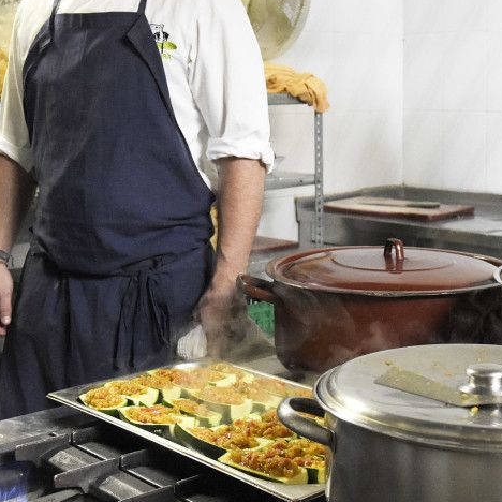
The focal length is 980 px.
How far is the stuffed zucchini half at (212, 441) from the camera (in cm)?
114.8
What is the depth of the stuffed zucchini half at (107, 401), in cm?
129.7
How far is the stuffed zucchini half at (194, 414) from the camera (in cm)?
127.4
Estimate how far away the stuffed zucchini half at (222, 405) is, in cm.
131.7
